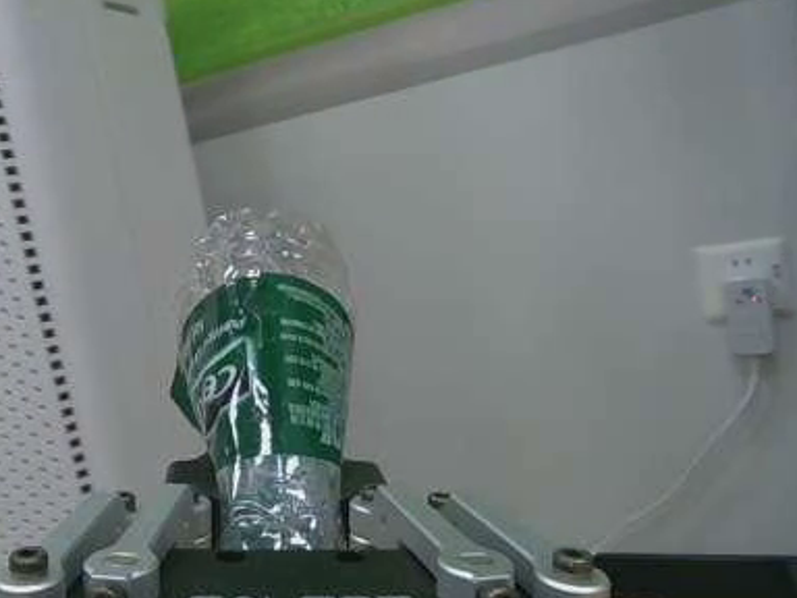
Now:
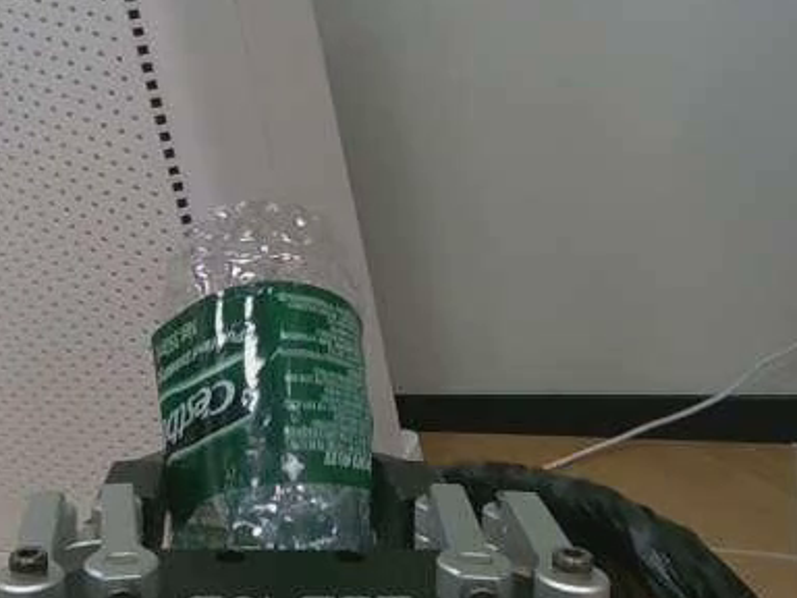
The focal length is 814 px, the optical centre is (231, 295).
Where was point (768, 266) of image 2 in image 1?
[623, 431]
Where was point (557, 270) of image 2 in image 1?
[435, 430]
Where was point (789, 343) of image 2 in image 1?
[647, 504]
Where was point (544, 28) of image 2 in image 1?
[415, 207]
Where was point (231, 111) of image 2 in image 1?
[110, 292]
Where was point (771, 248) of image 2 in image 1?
[623, 414]
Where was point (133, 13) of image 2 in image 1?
[16, 203]
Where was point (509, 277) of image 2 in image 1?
[392, 435]
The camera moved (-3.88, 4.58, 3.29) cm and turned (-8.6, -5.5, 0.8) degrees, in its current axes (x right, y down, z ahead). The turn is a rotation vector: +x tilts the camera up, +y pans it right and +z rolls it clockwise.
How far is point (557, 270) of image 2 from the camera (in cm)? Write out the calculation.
Match in image 1: (435, 430)
Lens distortion: small
With the camera's turn undone = (435, 430) rotated by (8.6, 5.5, -0.8) degrees = (518, 305)
Parallax in x = 518 − 557 = -39 px
Pixels from centre = 518 − 231 = 287 px
Depth = (focal length × move right − pixels from centre × move ahead) ÷ parallax = (814 × (-3.88) − 287 × 3.29) ÷ (-39) = (-3158.32 − 944.23) ÷ (-39) = -4102.55 ÷ (-39) = 105.2 cm
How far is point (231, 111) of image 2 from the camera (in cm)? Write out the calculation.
Match in image 1: (110, 292)
Lens distortion: small
With the camera's turn undone = (110, 292) rotated by (8.6, 5.5, -0.8) degrees = (187, 171)
Parallax in y = 171 − 111 = 60 px
Pixels from centre = 171 − 295 = -124 px
Depth = (focal length × move down − pixels from centre × move ahead) ÷ parallax = (814 × 4.58 − (-124) × 3.29) ÷ 60 = (3728.12 − (-407.96)) ÷ 60 = 4136.08 ÷ 60 = 68.9 cm
